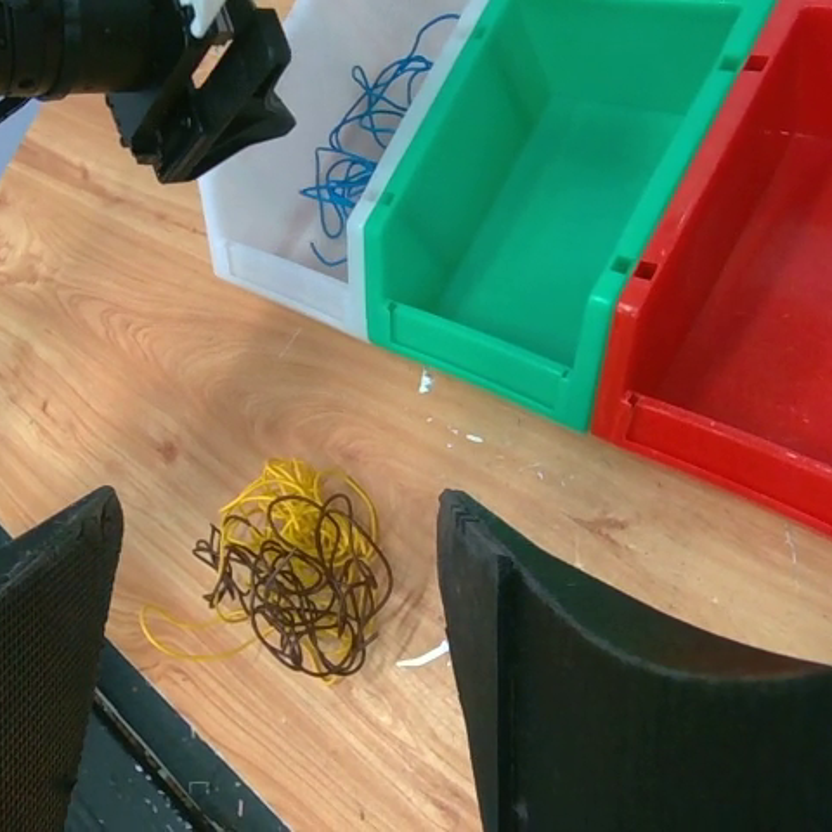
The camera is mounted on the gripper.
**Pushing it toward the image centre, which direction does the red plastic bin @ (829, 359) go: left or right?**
Left

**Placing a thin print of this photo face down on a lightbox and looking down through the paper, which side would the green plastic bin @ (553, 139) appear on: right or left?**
Left

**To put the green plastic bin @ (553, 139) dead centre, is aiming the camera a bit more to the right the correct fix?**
Yes

